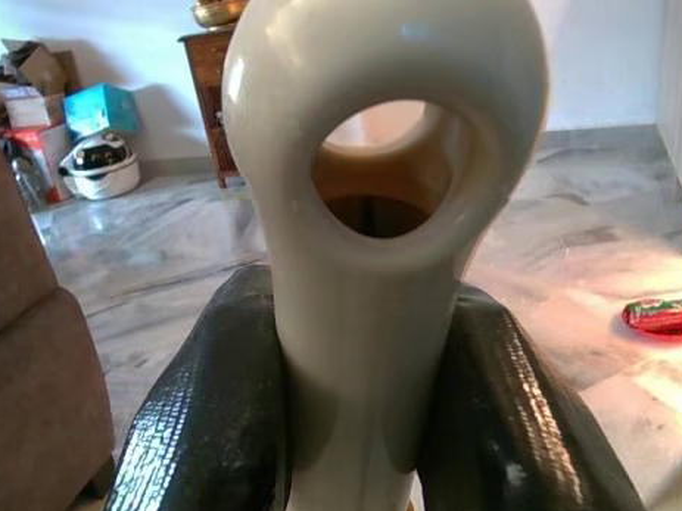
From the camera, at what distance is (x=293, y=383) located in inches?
2.82

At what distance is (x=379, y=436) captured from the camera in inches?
2.98

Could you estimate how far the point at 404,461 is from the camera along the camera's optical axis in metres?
0.082

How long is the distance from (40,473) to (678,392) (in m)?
1.112

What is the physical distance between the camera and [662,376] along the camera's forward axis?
1180mm

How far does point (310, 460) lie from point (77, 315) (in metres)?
0.978

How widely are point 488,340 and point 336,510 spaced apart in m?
0.036

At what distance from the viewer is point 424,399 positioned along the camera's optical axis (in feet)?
0.245

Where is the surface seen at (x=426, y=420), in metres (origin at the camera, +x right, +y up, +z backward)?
(0.011, -0.021, -0.078)

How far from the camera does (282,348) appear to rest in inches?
2.78

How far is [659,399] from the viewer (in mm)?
1128

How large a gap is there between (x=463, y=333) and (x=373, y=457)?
0.020m

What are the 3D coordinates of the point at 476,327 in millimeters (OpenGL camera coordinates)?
(17, -9, -76)

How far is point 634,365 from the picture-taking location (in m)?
1.217
